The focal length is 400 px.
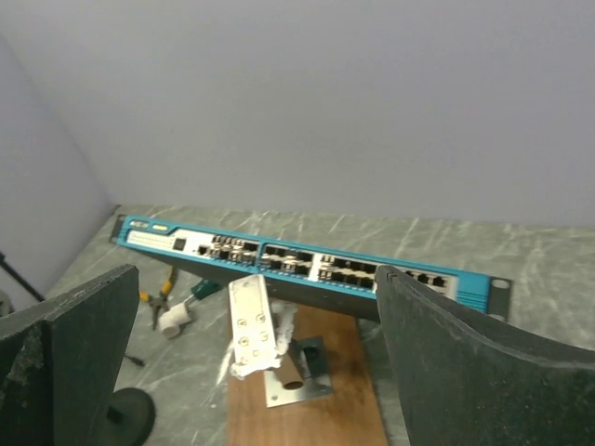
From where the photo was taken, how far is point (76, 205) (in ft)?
3.304

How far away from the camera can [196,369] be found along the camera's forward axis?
2.234 feet

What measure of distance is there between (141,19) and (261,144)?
31.1 centimetres

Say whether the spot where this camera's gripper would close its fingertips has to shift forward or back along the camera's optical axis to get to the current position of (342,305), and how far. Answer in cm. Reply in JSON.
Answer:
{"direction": "forward", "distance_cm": 37.6}

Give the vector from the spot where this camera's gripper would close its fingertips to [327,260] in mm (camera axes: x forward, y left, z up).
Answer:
(277, -47, -21)

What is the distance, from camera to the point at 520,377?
6.4cm

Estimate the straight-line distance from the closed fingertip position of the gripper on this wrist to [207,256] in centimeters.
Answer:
34.2

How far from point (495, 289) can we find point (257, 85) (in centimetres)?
52.6

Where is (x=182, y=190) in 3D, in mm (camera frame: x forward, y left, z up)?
(991, 288, 82)

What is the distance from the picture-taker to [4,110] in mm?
817

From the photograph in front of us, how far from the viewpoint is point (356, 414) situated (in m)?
0.568

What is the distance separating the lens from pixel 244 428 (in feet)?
1.907

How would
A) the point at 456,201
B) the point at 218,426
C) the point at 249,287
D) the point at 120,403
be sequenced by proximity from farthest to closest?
1. the point at 456,201
2. the point at 120,403
3. the point at 218,426
4. the point at 249,287

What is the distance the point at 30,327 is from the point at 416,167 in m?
0.730

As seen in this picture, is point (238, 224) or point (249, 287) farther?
point (238, 224)

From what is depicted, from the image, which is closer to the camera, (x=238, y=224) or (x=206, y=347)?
(x=206, y=347)

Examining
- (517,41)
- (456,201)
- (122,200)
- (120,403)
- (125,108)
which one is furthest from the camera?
(122,200)

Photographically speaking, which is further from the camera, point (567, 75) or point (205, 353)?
point (205, 353)

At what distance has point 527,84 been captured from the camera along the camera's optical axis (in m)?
0.591

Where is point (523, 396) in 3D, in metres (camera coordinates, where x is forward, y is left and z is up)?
(0.063, -0.034, -0.026)

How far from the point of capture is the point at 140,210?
3.472 feet

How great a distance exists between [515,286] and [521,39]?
1.228 ft

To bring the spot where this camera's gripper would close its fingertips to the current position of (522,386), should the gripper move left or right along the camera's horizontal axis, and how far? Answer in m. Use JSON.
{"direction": "right", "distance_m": 0.050}

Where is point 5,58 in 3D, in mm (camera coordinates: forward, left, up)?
(811, 625, 353)

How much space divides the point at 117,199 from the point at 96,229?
0.337ft

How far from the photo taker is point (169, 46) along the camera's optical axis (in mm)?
714

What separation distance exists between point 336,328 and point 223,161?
0.436 meters
